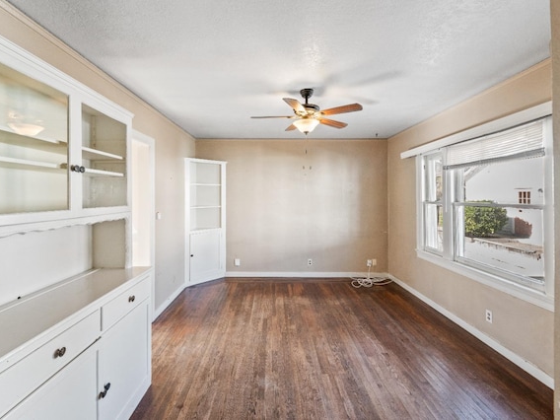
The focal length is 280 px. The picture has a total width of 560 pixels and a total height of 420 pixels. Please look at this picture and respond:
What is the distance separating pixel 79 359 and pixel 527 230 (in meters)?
3.53

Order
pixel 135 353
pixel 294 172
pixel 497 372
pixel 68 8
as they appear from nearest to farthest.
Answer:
pixel 68 8 → pixel 135 353 → pixel 497 372 → pixel 294 172

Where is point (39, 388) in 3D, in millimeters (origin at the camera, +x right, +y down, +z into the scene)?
(-1001, 745, 1174)

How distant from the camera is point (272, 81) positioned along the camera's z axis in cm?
263

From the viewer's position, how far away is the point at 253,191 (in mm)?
5280

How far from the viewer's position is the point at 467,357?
2655 millimetres

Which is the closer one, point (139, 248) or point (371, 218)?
point (139, 248)

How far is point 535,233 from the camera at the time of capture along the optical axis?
2.54 meters

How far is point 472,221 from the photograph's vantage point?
3316mm

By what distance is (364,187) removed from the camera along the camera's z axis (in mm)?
5268

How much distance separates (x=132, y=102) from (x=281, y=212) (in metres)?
3.05

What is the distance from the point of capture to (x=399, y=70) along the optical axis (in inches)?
96.5

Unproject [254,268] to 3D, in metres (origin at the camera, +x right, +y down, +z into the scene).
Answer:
(-0.47, 1.09, 5.28)

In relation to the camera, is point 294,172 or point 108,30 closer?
point 108,30

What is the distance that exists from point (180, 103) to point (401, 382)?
3.49m

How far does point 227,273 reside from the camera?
5.25 metres

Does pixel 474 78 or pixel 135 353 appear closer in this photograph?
pixel 135 353

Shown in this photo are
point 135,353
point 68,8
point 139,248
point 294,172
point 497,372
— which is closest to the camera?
point 68,8

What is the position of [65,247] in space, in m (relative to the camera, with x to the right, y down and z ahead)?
(-1.48, 0.26, 1.94)

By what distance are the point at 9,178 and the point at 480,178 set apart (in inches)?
157

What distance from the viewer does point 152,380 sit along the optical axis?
2.29 meters

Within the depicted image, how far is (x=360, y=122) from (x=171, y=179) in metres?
2.86

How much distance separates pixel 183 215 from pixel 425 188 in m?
3.73
